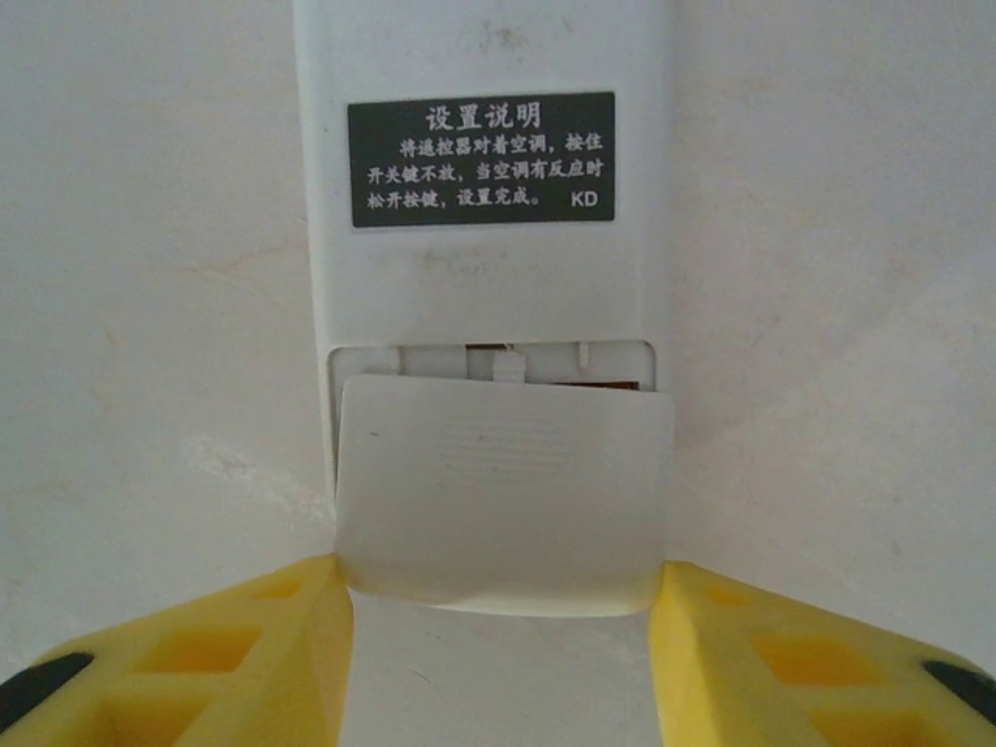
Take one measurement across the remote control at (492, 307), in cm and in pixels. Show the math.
True size ≈ 5.1 cm
Endpoints: (315, 309), (667, 307)
Apparent size = √((667 − 315)² + (309 − 307)²) = 352 px
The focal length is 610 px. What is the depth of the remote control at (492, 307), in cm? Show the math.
Depth = focal length × true size ÷ apparent size = 610 × 5.1 ÷ 352 = 8.8 cm
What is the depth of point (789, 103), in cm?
9.7
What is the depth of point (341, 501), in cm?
8.9
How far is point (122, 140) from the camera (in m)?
0.105
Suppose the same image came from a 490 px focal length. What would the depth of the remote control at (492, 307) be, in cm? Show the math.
Depth = focal length × true size ÷ apparent size = 490 × 5.1 ÷ 352 = 7.1 cm
